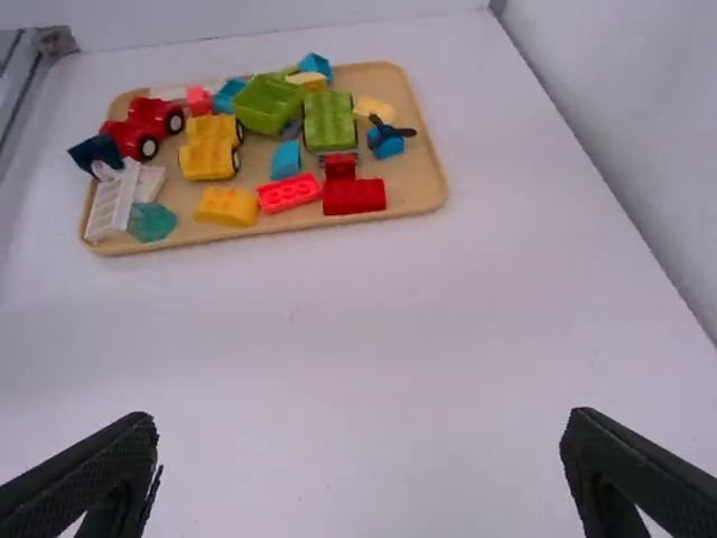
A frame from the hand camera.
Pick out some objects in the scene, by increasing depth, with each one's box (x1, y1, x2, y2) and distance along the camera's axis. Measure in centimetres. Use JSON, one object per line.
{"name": "teal plastic toy piece", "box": [128, 203, 177, 243], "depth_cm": 43.5}
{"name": "yellow toy block", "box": [194, 186, 259, 228], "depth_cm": 43.6}
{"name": "blue toy block", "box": [67, 134, 124, 175], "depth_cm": 44.1}
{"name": "red toy block", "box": [323, 178, 387, 215], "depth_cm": 44.4}
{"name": "red toy block", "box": [325, 154, 356, 180], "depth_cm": 45.8}
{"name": "blue toy block", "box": [270, 140, 301, 180], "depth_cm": 45.9}
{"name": "red toy block", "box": [257, 173, 323, 214], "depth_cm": 46.4}
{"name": "yellow toy block", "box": [179, 139, 240, 180], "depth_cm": 47.1}
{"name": "yellow toy car", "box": [179, 114, 243, 180], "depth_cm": 47.7}
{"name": "wooden tray", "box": [80, 62, 447, 256], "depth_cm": 48.2}
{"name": "blue toy block", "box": [367, 128, 406, 160], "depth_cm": 49.3}
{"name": "yellow toy block", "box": [186, 114, 241, 147], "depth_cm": 49.5}
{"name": "green toy car", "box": [304, 91, 357, 152], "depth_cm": 49.9}
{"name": "red toy car", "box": [100, 96, 185, 163], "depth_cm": 50.3}
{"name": "green toy car", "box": [232, 74, 306, 136], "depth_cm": 51.1}
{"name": "red toy block", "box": [186, 86, 213, 117], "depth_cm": 51.9}
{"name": "yellow toy block", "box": [353, 96, 397, 124], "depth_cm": 52.2}
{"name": "blue toy block", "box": [213, 78, 248, 115], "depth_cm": 53.0}
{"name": "yellow toy block", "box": [285, 72, 328, 93], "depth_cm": 53.5}
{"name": "blue toy block", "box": [297, 53, 334, 84], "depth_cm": 55.3}

